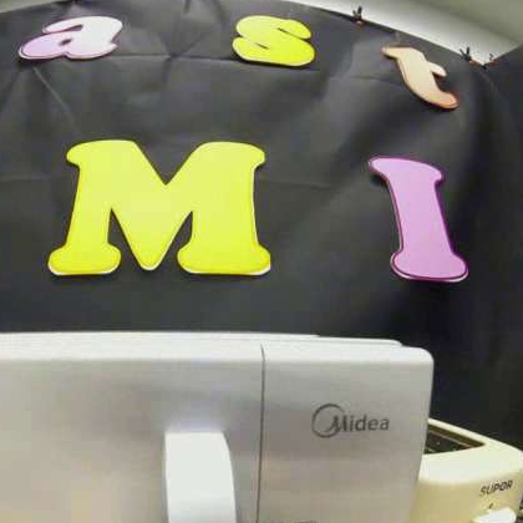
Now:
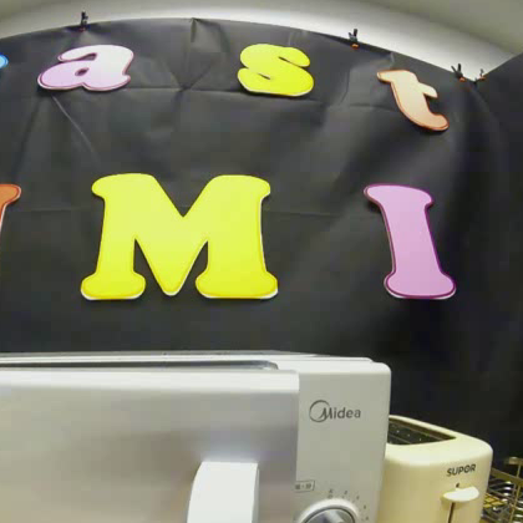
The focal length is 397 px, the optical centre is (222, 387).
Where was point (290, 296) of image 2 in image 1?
[284, 274]
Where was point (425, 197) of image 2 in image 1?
[434, 173]
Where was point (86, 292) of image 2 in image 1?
[54, 266]
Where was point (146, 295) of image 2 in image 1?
[121, 270]
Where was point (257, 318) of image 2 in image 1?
[246, 296]
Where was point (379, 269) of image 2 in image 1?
[384, 247]
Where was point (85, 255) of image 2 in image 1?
[55, 227]
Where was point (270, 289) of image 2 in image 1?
[262, 265]
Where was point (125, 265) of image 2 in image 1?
[98, 237]
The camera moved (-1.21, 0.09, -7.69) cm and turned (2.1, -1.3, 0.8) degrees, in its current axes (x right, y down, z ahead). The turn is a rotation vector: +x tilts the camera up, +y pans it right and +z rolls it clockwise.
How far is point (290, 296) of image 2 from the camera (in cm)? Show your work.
Same point in image 1: (284, 274)
Lens distortion: too large to triangulate
Depth: about 64.8 cm
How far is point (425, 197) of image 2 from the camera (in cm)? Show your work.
Same point in image 1: (434, 173)
Lens distortion: too large to triangulate
Depth: about 65.0 cm
